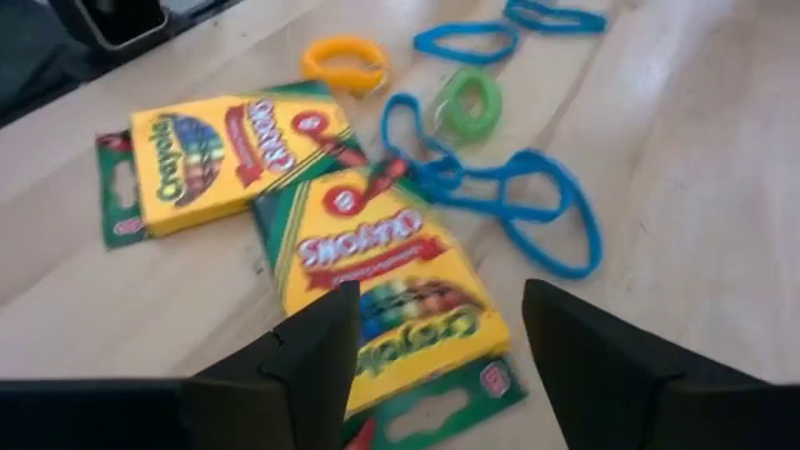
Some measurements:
How much left-right adjustment before the fingers are lined up with the crayon box at (381, 281)? Roughly is fine.
=> Left: 2 centimeters
